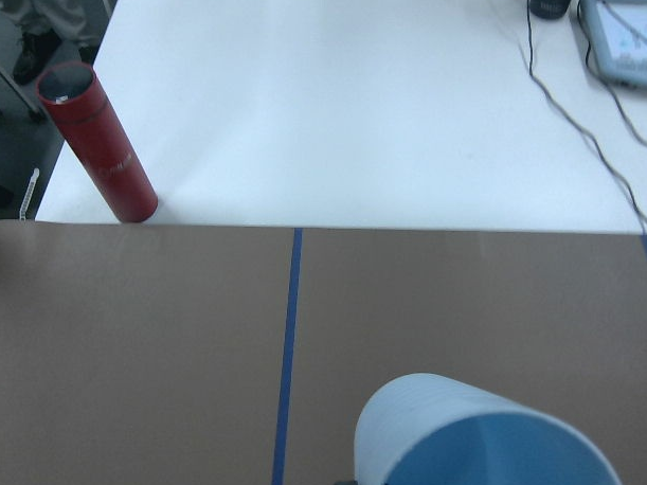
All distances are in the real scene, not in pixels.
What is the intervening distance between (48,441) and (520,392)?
44.7cm

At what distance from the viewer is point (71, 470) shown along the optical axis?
44.0 centimetres

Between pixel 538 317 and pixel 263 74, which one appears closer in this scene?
pixel 538 317

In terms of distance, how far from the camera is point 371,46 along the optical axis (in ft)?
2.92

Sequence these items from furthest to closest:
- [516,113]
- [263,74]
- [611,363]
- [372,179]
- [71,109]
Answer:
[263,74]
[516,113]
[372,179]
[71,109]
[611,363]

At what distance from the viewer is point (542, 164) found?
749mm

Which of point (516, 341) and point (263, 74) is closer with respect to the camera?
point (516, 341)

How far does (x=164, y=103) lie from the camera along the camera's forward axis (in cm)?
81.9

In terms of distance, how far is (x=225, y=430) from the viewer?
45.8cm

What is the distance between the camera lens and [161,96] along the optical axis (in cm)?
82.8

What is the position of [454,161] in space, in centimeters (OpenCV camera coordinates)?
(20.1, -12.4, 75.4)

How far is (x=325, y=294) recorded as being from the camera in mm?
527

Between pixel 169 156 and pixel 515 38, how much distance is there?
0.65 meters

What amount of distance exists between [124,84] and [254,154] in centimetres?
27.8

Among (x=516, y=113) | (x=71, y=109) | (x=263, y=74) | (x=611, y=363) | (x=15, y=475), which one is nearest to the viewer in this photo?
(x=15, y=475)

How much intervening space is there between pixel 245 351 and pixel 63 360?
7.14 inches

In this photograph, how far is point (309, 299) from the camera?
0.53 meters

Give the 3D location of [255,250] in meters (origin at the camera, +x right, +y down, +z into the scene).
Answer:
(-0.076, 0.009, 0.555)

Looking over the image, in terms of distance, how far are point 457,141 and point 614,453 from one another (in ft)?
1.60

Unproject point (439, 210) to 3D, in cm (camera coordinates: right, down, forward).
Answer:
(16.8, -4.7, 70.9)

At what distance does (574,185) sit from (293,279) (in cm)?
46.4

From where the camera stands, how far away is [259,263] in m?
0.55

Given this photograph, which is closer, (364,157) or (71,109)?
(71,109)
